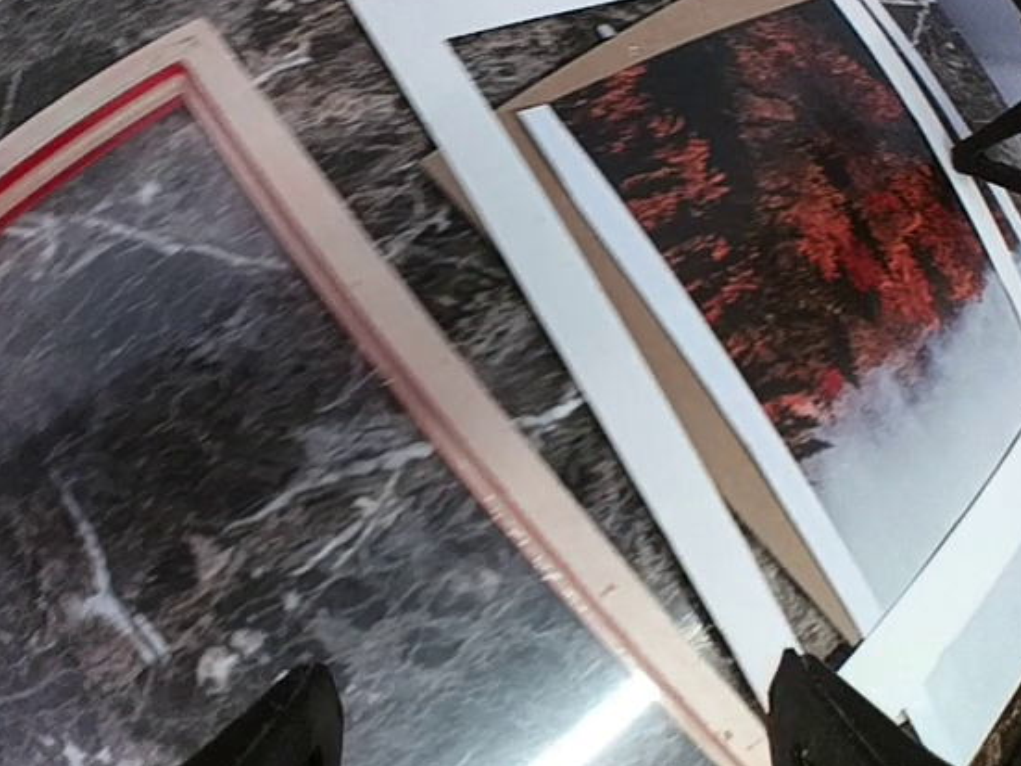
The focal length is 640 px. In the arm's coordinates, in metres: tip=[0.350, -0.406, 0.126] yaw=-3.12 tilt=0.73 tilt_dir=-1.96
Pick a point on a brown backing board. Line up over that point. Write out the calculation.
Brown backing board: at (719, 6)
Going straight down, the gripper lands at: (441, 610)
Offset right in the picture: about 0.133 m
Offset up in the picture: about 0.276 m
Picture right, in the arm's axes = (cos(yaw), sin(yaw)) = (cos(-3.12), sin(-3.12)) = (-1.000, -0.022)
Picture up, in the arm's axes = (-sin(yaw), cos(yaw)) = (0.022, -1.000)
Move = offset right * picture right + offset up * picture up = 0.133 * (-1.000, -0.022) + 0.276 * (0.022, -1.000) = (-0.127, -0.279) m
Target = tip + move = (0.350, -0.406) + (-0.127, -0.279) = (0.223, -0.685) m
Length of the move = sqrt((-0.127)^2 + (-0.279)^2) = 0.307 m
Already lined up (within 0.02 m)? 0.307 >= 0.02, so no
